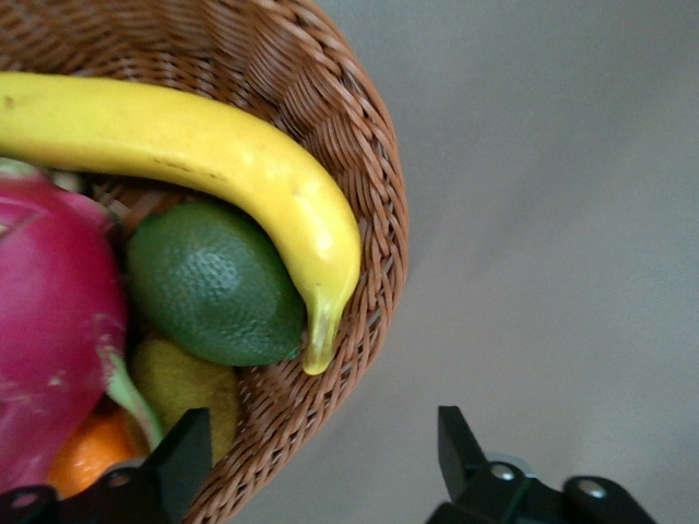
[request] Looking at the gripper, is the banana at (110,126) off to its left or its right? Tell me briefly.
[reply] For the banana at (110,126), it's left.
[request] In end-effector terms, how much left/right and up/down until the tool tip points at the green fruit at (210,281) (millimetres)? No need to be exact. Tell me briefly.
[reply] You'd go 42 millimetres to the left and 53 millimetres up.
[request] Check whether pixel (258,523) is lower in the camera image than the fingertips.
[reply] Yes.
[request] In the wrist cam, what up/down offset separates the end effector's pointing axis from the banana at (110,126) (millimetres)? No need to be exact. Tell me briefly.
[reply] Around 111 millimetres up, I think.
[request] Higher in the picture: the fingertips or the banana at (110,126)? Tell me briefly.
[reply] The banana at (110,126) is higher in the picture.
